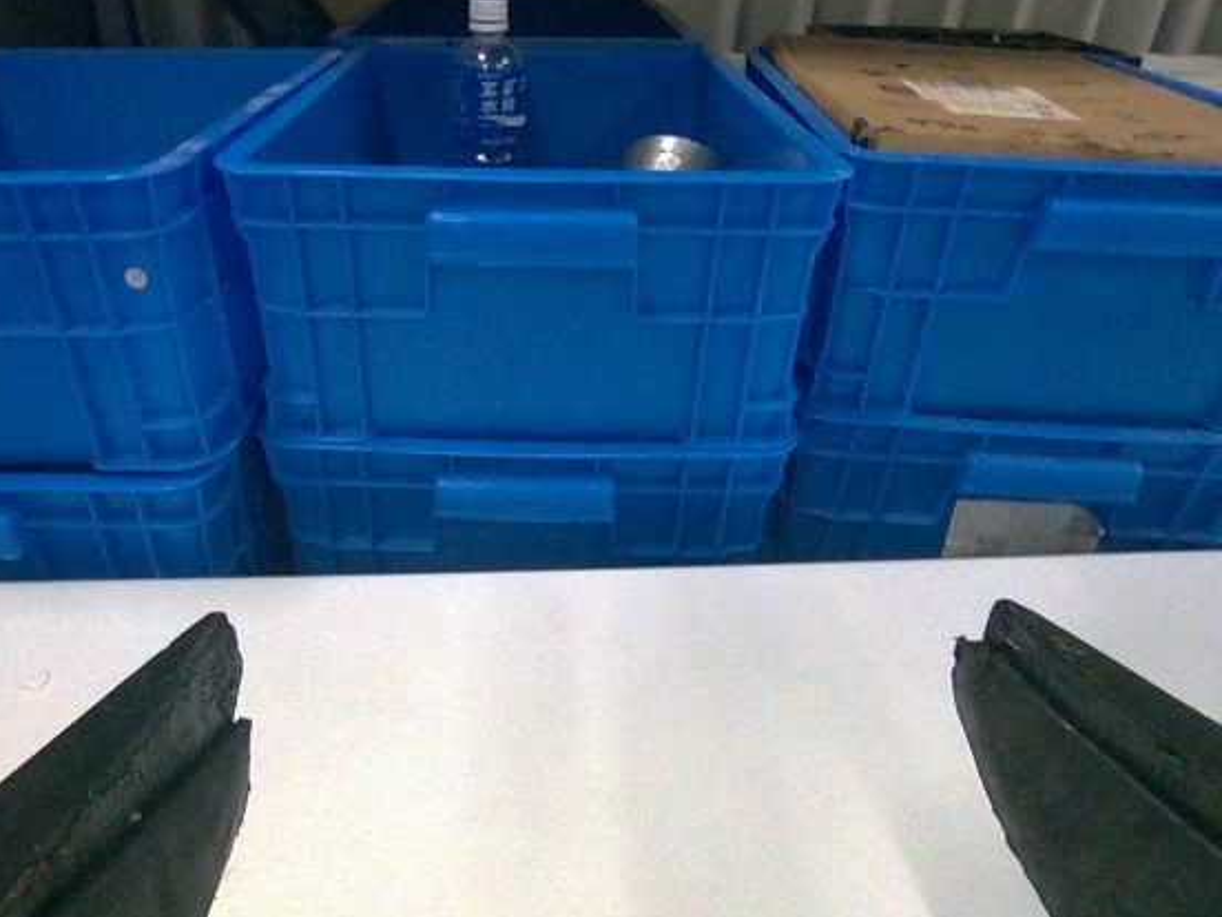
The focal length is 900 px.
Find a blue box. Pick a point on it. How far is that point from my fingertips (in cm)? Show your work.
Where the fingertips would meet: pixel (613, 633), depth ≈ 10.0 cm
Blue box: pixel (565, 300), depth ≈ 46.7 cm
Ahead = object depth − fingertip depth = 46.7 − 10.0 = 36.7 cm
Right of the fingertips ≈ 0.7 cm
Down from the fingertips ≈ -9.0 cm
Total distance = √(ahead² + right² + down²) = √(36.7² + 0.7² + (-9.0)²) = 37.8 cm
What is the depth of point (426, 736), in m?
0.40
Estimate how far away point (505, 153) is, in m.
0.74
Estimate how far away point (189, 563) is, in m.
0.51
